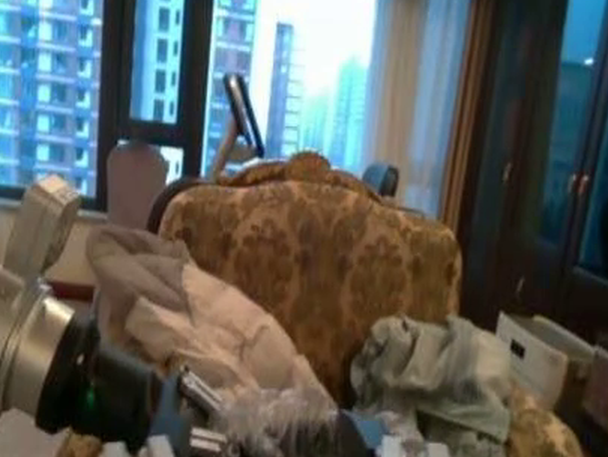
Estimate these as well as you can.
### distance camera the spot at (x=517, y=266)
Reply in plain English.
The spot at (x=517, y=266) appears at a camera distance of 294 cm.

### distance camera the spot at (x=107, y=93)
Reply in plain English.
Looking through the camera, the spot at (x=107, y=93) is about 332 cm away.

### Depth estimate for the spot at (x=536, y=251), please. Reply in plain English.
Along the camera's viewing axis, the spot at (x=536, y=251) is 280 cm out.

